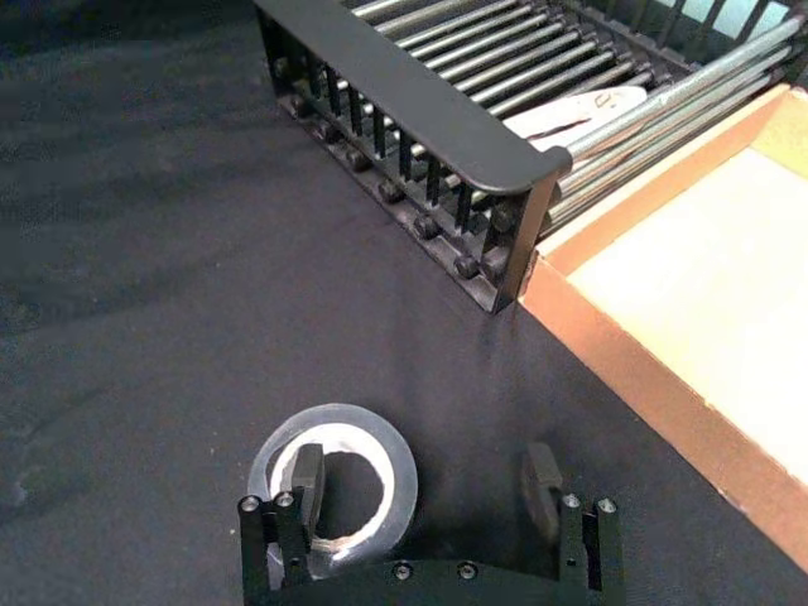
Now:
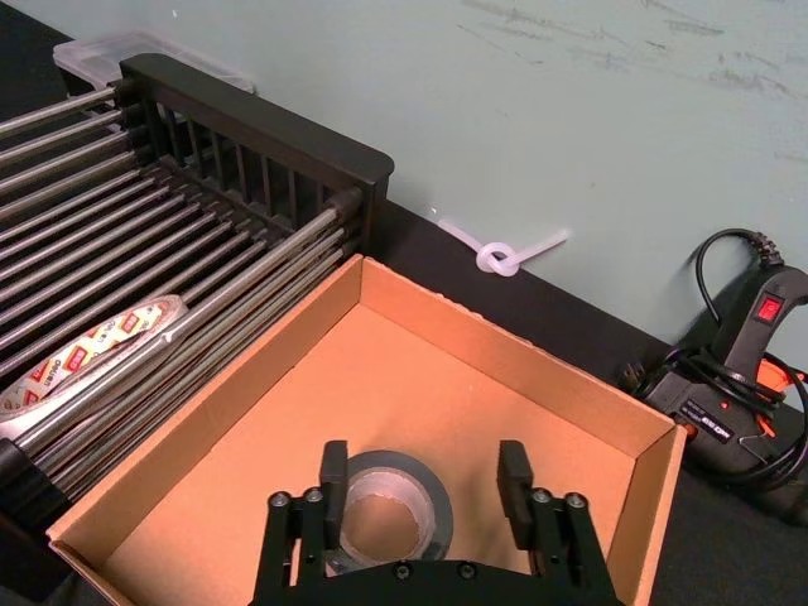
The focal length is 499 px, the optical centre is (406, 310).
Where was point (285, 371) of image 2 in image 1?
[679, 192]
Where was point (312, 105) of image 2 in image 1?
out of view
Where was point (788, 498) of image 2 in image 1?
out of view
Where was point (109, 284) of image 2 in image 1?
[502, 92]
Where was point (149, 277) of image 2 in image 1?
[537, 91]
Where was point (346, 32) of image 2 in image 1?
out of view
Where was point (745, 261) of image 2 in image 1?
out of view
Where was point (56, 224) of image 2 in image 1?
[451, 36]
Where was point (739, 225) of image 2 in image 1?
out of view
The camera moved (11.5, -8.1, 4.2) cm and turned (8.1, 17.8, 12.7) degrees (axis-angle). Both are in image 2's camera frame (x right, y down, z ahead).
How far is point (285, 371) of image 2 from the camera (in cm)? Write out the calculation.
In image 1: (679, 192)
Lens distortion: small
Corrected for the turn = (679, 192) rotated by (-8.1, -17.8, -12.7) degrees = (478, 239)
Parallax in x = 478 - 285 = 193 px
Pixels from centre = 478 - 406 = 72 px
Depth = (focal length × move right - pixels from centre × move ahead) / parallax = (499 × 11.5 - 72 × 4.2) / 193 = (5738.5 - 302.4) / 193 = 5436.1 / 193 = 28.2 cm
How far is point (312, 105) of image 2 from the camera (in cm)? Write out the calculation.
In image 1: out of view, so can't triangulate
Estimated depth ≈ 39.2 cm
